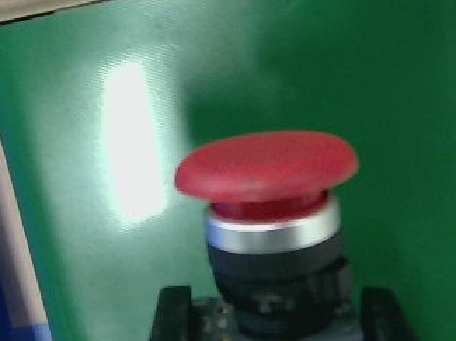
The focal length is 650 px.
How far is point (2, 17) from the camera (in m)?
0.22
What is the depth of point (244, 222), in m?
0.14
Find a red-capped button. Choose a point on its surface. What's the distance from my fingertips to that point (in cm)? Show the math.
Where the fingertips would meet: pixel (285, 324), depth ≈ 16.0 cm
Red-capped button: pixel (277, 176), depth ≈ 14.1 cm
Ahead = object depth - fingertip depth = 14.1 - 16.0 = -1.9 cm
Right of the fingertips ≈ -0.3 cm
Down from the fingertips ≈ -3.9 cm
Total distance = sqrt(ahead^2 + right^2 + down^2) = sqrt((-1.9)^2 + (-0.3)^2 + (-3.9)^2) = 4.3 cm
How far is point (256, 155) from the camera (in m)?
0.15
